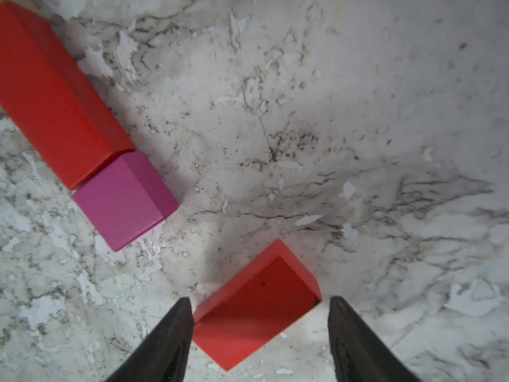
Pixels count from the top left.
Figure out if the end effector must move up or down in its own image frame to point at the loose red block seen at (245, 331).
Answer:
Down.
